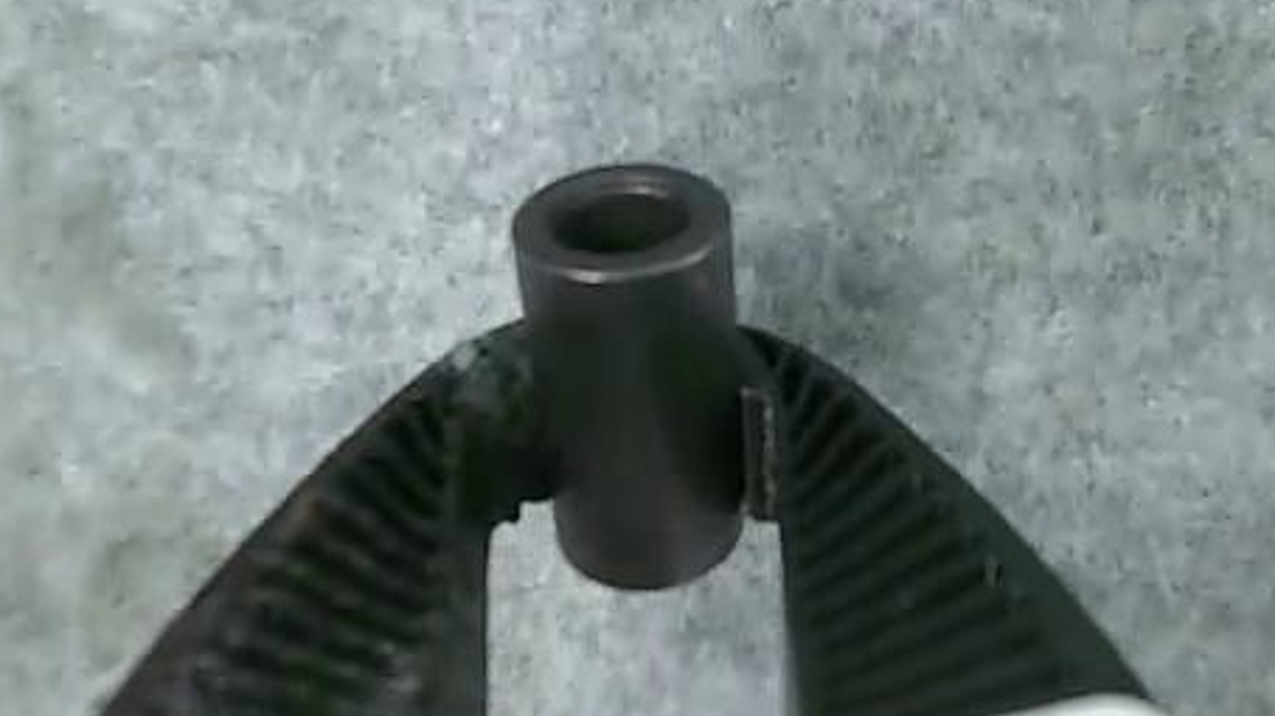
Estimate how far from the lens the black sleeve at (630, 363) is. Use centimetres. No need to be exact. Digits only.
11

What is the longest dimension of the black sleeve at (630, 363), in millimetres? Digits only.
41

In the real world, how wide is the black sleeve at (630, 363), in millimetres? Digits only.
19

